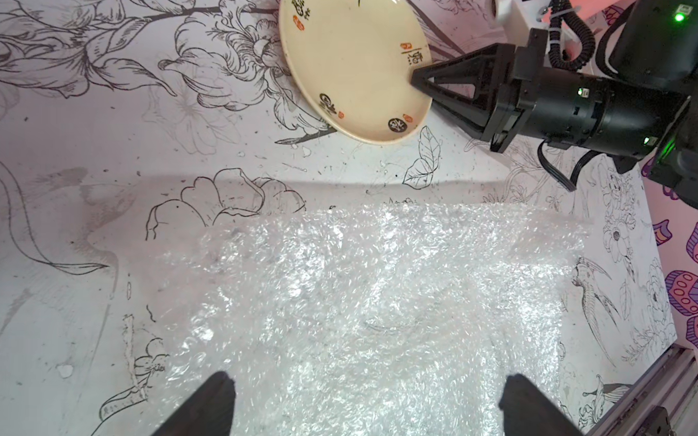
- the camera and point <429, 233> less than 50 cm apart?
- Yes.
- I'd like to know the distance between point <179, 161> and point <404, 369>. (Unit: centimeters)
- 21.6 cm.
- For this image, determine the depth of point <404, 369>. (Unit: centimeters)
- 28.1 cm.
